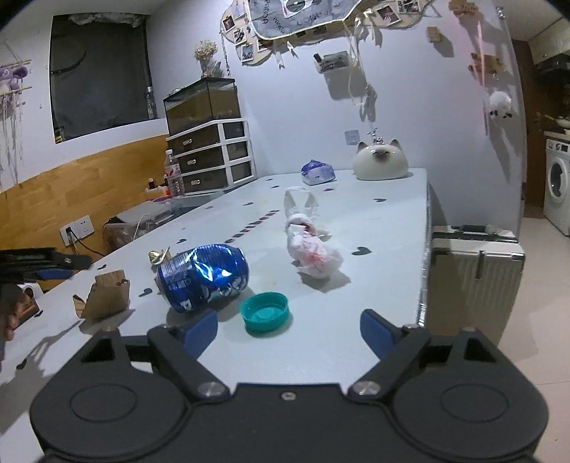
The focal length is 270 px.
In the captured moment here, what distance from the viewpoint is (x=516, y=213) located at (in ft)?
2.369

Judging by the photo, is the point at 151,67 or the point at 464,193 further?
the point at 151,67

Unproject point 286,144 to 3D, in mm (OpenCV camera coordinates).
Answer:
(-17, -443, 1075)

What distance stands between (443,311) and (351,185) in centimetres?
54.9

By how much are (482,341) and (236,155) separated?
113.8cm

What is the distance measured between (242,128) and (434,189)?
33.52 inches

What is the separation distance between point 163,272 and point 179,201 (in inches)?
34.66

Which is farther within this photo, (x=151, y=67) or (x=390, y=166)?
(x=151, y=67)

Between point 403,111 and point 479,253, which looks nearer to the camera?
point 479,253

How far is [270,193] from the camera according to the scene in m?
0.843

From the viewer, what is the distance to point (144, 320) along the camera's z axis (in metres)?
0.298

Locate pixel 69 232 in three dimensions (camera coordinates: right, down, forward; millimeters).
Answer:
(-990, -69, 880)

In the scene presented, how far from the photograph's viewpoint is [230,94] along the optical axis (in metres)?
1.011

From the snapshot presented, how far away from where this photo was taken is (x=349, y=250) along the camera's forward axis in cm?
38.3

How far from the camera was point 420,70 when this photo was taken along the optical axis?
2.274ft

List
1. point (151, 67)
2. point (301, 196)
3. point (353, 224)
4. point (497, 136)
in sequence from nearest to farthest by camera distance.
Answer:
point (301, 196), point (353, 224), point (497, 136), point (151, 67)

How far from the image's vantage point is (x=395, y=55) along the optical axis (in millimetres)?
706

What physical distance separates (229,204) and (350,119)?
560mm

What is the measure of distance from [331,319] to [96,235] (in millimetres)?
1221

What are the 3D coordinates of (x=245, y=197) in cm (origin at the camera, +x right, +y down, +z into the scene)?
(-14.6, -16.3, 84.8)

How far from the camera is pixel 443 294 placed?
78.5 centimetres

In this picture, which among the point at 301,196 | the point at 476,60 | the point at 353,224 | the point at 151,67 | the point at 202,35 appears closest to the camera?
the point at 301,196

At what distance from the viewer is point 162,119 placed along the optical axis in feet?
4.212
